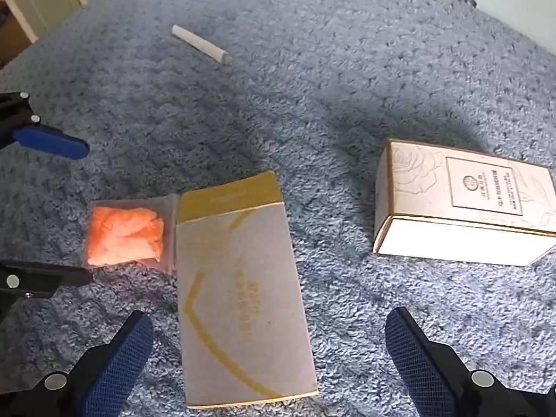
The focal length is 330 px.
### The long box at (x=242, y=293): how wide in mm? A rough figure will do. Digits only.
56

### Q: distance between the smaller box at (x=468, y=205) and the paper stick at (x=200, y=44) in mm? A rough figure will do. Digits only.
287

